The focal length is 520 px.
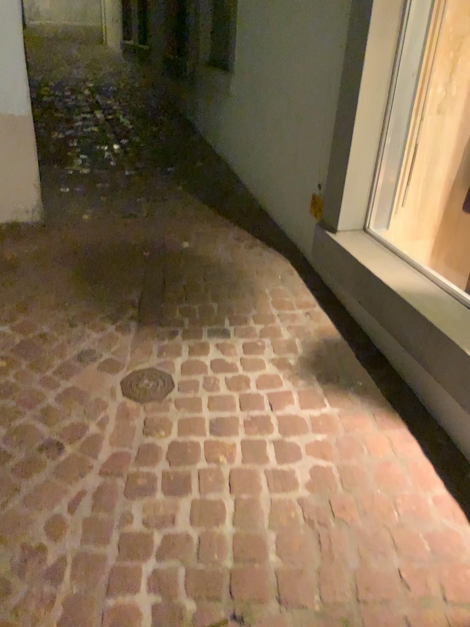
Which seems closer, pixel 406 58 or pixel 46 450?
pixel 46 450

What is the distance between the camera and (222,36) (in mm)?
4090

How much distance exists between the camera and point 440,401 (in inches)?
70.0

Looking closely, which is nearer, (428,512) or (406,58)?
(428,512)

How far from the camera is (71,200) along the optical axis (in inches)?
130

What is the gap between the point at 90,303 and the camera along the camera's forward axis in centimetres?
232

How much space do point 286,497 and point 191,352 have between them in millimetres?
759

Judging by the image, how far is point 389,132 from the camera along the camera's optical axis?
7.75 feet

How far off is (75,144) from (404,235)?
2965 millimetres

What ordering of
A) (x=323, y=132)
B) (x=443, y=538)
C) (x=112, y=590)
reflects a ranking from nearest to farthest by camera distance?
(x=112, y=590)
(x=443, y=538)
(x=323, y=132)

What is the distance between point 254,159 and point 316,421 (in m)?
2.25

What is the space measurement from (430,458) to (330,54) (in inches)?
72.2

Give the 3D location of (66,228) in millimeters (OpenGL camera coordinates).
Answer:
(-950, 446, -2939)

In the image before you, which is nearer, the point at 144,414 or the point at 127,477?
the point at 127,477

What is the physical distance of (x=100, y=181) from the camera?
12.1 ft

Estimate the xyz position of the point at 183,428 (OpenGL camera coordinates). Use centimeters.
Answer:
(-17, -41, -174)

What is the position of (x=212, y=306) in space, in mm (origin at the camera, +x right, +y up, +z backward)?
(-97, 2, -2385)

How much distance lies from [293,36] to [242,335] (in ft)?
5.45

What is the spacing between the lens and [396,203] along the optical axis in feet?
8.36

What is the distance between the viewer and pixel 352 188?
2.39 metres

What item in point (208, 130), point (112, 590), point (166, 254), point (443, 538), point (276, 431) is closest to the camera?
point (112, 590)

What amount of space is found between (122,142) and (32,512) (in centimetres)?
374

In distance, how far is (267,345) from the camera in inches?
85.0
